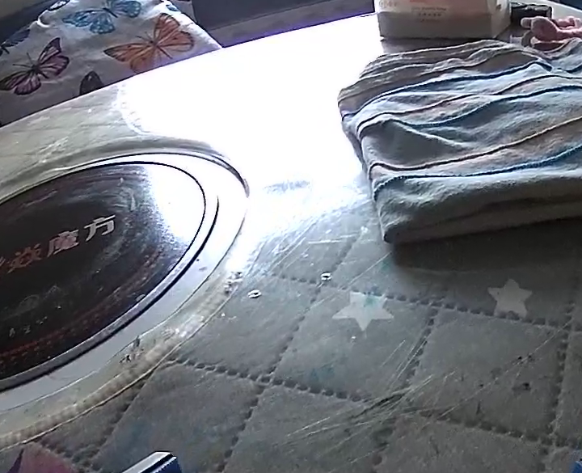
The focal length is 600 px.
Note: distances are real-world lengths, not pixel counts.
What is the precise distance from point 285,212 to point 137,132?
0.217 meters

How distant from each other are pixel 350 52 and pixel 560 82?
0.846 feet

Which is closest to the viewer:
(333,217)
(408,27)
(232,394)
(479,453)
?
(479,453)

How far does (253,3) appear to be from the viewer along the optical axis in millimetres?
1862

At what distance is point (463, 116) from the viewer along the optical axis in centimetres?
33.0

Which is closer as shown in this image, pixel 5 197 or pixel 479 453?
pixel 479 453

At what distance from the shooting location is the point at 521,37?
0.537m

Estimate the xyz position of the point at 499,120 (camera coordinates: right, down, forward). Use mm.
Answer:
(113, -67, 317)

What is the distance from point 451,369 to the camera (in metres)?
0.202

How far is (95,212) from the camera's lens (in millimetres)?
378

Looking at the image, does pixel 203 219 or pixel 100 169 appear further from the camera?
pixel 100 169

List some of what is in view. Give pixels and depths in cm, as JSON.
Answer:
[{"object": "round black cooktop", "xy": [51, 280], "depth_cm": 31.8}, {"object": "folded striped garment", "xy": [536, 143], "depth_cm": 29.1}, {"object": "butterfly-print cushion", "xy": [91, 46], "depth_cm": 150.5}]

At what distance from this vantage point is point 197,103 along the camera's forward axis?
507 mm

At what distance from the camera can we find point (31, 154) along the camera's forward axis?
50.2 cm

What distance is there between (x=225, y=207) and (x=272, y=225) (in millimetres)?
45

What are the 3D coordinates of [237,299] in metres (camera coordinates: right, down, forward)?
(-0.023, 0.027, 0.259)

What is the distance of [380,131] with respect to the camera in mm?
333

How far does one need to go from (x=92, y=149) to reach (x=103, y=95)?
0.170 m
